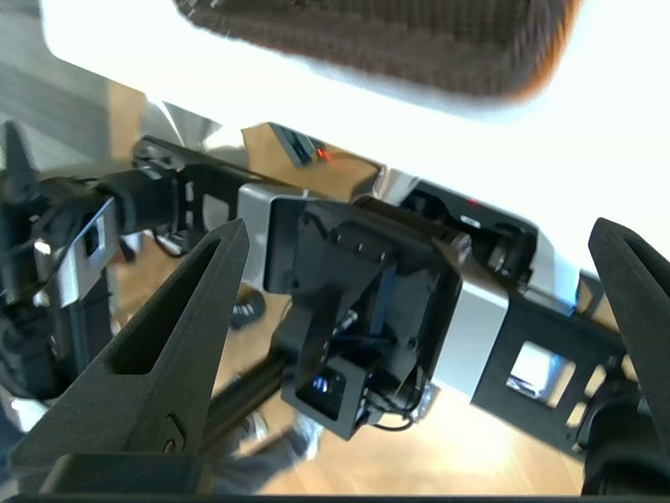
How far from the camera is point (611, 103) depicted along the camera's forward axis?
37.1 centimetres

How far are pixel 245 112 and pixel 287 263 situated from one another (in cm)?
20.3

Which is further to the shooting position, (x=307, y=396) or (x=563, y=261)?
(x=307, y=396)

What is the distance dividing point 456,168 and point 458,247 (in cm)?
8.7

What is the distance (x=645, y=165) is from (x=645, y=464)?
0.243 metres

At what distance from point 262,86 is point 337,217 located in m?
0.189

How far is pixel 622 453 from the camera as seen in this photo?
32.3cm

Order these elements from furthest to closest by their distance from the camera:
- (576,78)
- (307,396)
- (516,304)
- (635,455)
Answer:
(307,396)
(516,304)
(576,78)
(635,455)

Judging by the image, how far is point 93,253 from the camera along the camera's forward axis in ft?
1.892

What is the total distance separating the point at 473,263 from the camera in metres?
0.480

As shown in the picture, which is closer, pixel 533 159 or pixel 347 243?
pixel 533 159

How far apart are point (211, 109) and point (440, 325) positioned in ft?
1.364

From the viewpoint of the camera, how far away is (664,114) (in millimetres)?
352

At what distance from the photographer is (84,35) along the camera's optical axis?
0.728 meters

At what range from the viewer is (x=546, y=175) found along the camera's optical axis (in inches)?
16.34

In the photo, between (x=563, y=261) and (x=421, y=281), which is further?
(x=421, y=281)

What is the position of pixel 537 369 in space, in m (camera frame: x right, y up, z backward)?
(0.206, -0.120, -0.439)

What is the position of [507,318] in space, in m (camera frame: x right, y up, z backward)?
(0.175, -0.068, -0.443)

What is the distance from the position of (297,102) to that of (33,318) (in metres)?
0.411

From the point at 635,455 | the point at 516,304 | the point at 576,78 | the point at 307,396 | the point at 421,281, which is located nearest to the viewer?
the point at 635,455

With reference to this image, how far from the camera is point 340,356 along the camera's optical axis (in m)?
0.543

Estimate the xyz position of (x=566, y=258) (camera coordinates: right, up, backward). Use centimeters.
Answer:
(22.8, -0.6, -42.3)

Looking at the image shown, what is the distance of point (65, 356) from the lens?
2.017ft
